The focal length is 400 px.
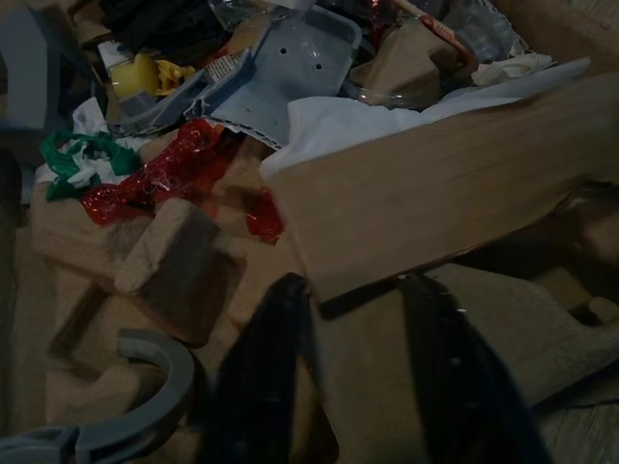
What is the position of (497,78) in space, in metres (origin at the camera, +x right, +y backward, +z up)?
(0.084, -0.178, 0.071)

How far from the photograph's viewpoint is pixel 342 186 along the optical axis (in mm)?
117

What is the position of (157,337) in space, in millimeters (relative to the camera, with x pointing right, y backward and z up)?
(-61, -149, -41)

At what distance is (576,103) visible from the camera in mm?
131

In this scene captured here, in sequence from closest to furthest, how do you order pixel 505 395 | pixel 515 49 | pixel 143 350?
pixel 505 395
pixel 143 350
pixel 515 49

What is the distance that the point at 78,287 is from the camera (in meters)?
0.18

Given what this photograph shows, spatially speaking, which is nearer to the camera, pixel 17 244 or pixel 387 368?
pixel 387 368

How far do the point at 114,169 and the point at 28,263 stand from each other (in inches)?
2.61

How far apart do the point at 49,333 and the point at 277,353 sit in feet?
0.46

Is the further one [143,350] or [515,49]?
[515,49]

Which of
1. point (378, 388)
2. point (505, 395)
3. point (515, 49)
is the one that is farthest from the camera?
point (515, 49)

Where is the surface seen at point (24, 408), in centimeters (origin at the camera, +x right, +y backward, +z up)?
(-11.6, -15.2, -7.0)

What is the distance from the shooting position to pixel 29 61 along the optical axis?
20.9 centimetres

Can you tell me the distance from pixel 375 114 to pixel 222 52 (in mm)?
124

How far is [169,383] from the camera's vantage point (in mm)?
125

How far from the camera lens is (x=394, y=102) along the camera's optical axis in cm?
17.5

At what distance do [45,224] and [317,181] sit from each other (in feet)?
0.46

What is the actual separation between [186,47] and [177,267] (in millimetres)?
155

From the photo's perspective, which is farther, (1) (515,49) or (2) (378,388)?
(1) (515,49)

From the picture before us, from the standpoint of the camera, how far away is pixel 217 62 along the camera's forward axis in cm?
19.7

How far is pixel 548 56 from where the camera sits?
178 millimetres

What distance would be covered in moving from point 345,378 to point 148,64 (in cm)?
20.3

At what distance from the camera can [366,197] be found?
114 millimetres
